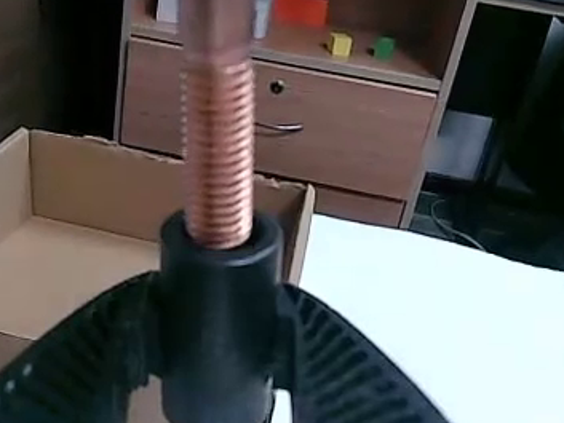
* **deeper of the black sleeve at (219, 318) and the point at (523, 67):** the point at (523, 67)
* **deeper of the point at (344, 160) and the point at (107, 382):** the point at (344, 160)
* **deeper of the point at (253, 238) and the point at (542, 72):** the point at (542, 72)
